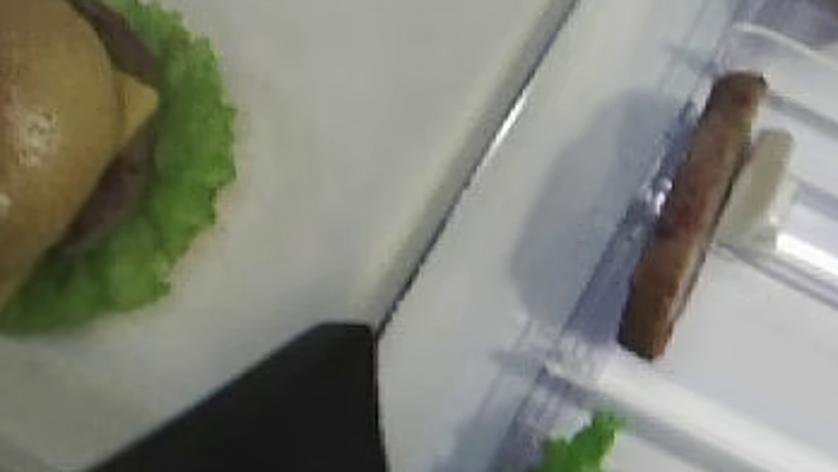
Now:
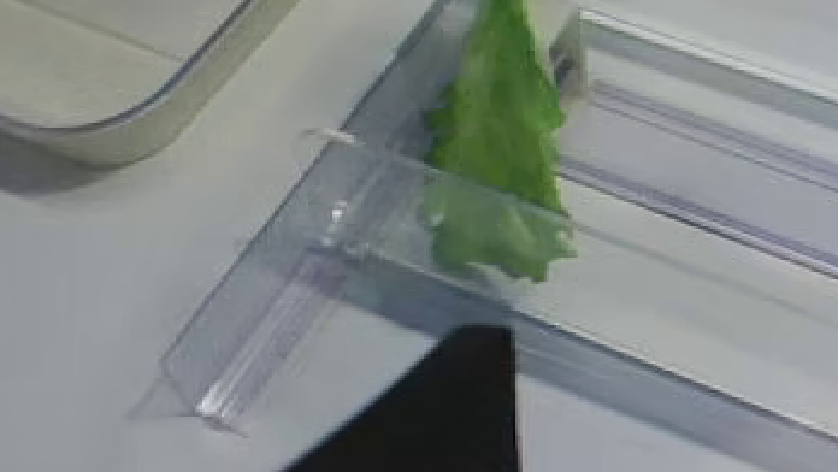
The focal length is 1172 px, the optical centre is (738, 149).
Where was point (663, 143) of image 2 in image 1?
out of view
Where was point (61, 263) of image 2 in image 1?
out of view
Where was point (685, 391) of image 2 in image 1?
out of view
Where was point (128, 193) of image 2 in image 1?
out of view
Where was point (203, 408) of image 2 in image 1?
out of view
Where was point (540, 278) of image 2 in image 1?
out of view
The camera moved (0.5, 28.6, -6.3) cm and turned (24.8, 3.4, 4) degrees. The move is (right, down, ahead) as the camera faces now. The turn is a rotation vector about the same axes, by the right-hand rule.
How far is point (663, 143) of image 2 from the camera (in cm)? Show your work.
In image 1: out of view, so can't triangulate
Depth ≈ 35.3 cm
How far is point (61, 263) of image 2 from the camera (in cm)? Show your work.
In image 1: out of view, so can't triangulate
Depth ≈ 31.8 cm
